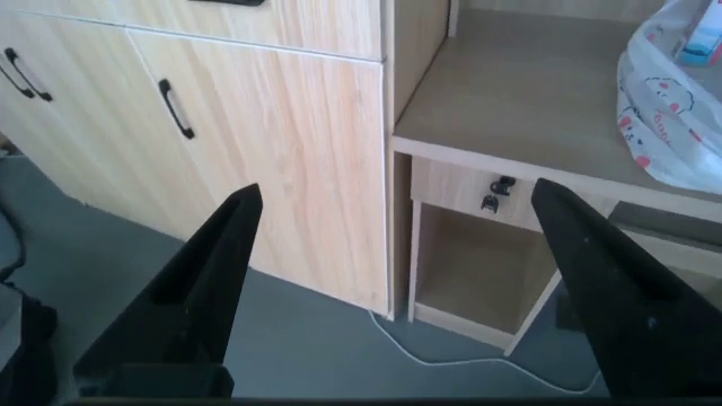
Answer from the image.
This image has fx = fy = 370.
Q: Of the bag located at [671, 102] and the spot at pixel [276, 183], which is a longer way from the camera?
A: the spot at pixel [276, 183]
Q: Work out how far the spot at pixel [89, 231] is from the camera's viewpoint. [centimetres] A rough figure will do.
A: approx. 115 cm
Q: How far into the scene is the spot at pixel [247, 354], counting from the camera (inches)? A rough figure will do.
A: approx. 36 in
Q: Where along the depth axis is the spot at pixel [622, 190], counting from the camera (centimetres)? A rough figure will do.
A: approx. 42 cm
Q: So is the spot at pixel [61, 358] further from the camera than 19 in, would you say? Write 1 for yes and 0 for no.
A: 1
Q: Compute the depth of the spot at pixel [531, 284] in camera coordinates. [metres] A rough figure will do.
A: approx. 0.80 m
